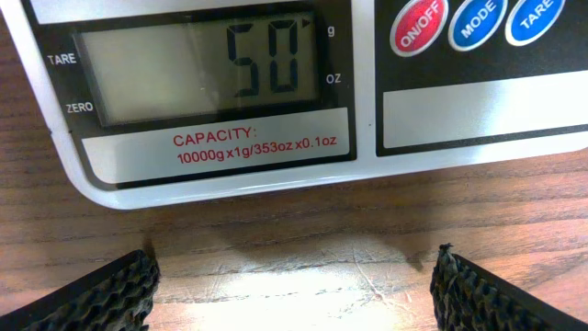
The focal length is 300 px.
Prompt: Relative to the gripper's current aim, how far over and up or down is the scale at (230, 170)?
Options: 2 cm left, 4 cm up | 2 cm left, 4 cm down
Response: 2 cm left, 4 cm up

